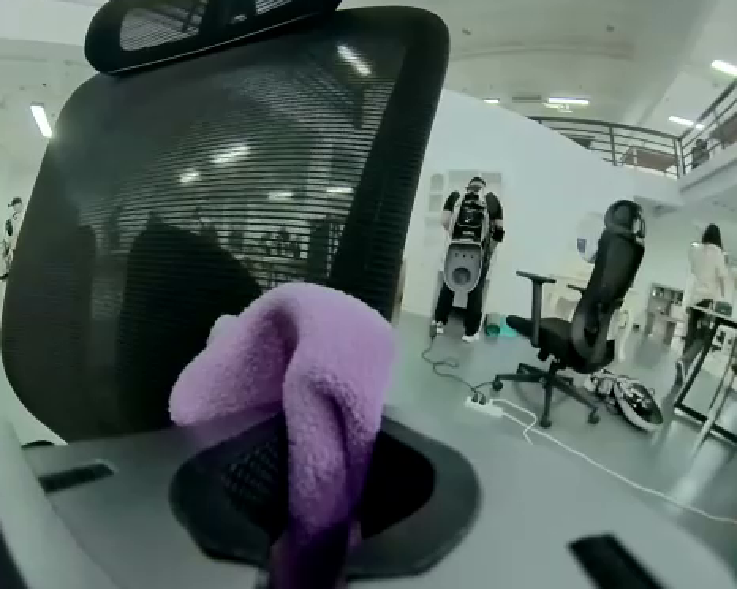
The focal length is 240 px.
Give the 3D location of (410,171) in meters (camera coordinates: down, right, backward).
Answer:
(-0.067, 0.024, -0.123)

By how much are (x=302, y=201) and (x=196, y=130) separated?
0.11 m

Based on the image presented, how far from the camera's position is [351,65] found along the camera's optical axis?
132 mm

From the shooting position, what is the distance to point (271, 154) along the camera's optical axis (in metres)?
0.13

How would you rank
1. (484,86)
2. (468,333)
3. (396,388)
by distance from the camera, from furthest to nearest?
(484,86)
(468,333)
(396,388)

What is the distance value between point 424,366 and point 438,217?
1.90 m

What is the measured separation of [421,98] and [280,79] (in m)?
0.11

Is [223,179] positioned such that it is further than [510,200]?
No

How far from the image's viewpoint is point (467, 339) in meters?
2.04

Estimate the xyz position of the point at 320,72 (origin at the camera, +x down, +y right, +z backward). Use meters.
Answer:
(-0.164, -0.031, -0.133)

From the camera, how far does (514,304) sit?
8.042 feet

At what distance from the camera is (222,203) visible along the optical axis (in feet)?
0.42

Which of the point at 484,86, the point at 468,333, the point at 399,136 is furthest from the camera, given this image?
the point at 484,86

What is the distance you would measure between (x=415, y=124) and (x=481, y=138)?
3.17 meters

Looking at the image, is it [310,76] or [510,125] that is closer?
[310,76]

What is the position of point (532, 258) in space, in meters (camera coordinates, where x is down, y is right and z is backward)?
(-0.362, 1.761, -2.331)

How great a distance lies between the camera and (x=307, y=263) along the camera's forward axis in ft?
0.42

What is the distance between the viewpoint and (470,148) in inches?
98.58

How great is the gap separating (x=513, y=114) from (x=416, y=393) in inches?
124.29

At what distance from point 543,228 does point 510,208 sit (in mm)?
416

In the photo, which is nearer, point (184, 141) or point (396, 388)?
point (184, 141)

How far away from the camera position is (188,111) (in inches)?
5.08

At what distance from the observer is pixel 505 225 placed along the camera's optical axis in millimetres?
2423
